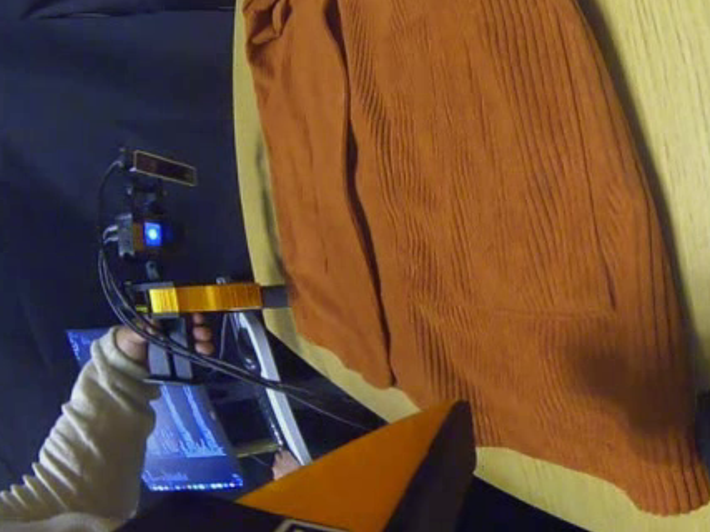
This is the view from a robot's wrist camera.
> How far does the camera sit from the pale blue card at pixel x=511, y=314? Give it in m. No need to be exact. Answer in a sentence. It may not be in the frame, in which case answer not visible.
not visible
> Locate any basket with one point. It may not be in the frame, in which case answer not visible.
not visible
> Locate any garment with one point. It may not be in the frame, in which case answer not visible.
x=456, y=110
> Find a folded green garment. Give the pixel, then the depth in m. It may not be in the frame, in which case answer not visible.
not visible
